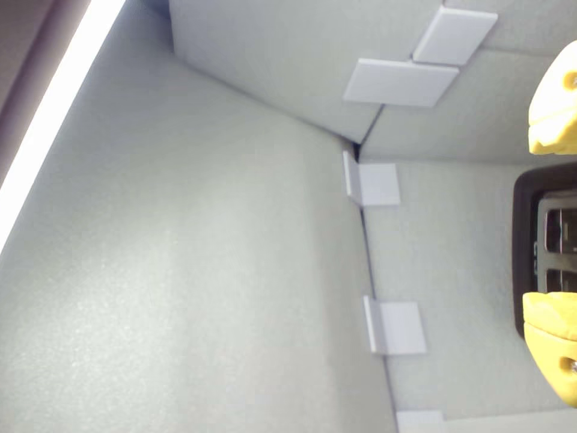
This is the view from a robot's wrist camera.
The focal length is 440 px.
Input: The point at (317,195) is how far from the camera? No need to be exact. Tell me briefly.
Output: Its depth is about 59 centimeters.
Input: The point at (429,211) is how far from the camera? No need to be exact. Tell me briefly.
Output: Its depth is about 69 centimeters.
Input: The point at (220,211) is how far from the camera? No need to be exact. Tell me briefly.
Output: Its depth is about 46 centimeters.
